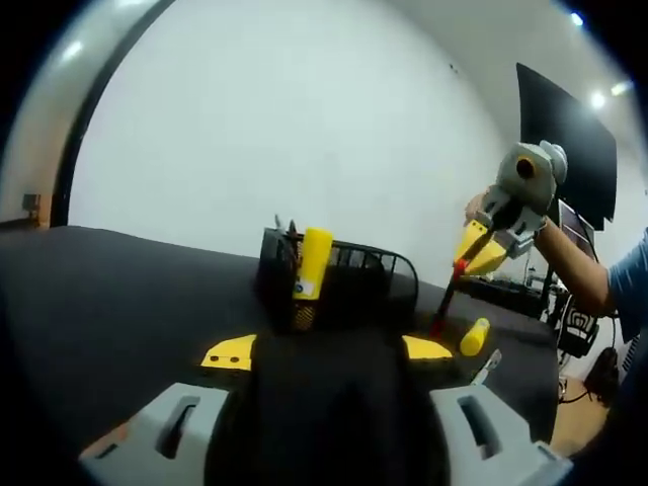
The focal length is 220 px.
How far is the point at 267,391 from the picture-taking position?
4.60 inches

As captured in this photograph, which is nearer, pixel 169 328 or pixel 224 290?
pixel 169 328

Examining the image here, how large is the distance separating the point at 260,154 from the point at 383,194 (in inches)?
18.92

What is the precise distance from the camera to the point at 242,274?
1.264 feet

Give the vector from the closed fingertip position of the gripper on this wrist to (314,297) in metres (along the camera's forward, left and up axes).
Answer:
(0.096, 0.013, -0.005)

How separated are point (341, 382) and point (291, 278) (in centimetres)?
11.6

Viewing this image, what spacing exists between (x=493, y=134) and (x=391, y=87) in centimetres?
148.4

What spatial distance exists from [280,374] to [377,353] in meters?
0.106

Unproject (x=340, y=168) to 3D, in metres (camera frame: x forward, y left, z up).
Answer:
(0.696, -0.040, 0.253)

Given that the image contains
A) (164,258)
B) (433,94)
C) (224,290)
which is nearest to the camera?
(224,290)

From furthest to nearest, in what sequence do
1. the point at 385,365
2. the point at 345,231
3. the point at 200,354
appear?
the point at 345,231 → the point at 385,365 → the point at 200,354

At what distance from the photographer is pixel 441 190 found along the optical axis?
100.5 cm

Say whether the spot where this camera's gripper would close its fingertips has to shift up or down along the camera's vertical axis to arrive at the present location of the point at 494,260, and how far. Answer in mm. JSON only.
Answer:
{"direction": "up", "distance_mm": 35}

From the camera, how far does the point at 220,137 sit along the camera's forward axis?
48.6cm

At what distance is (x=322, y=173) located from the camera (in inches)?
26.21

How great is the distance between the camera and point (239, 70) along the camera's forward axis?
45.7 cm

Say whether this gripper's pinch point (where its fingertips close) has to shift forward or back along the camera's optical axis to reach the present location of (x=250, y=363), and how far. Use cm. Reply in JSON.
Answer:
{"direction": "back", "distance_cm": 4.7}

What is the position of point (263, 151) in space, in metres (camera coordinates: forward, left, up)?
(0.559, 0.187, 0.265)

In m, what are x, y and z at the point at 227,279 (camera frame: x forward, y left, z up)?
(0.332, 0.172, -0.061)

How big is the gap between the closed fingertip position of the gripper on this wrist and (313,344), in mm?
91

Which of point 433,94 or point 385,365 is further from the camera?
point 433,94

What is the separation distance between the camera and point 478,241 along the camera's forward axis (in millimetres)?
172

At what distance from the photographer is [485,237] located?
0.576 feet

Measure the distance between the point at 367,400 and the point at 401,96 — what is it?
42.73 inches

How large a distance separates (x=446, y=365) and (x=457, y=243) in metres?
1.318

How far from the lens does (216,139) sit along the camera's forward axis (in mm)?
482

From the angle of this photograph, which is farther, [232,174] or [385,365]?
[232,174]
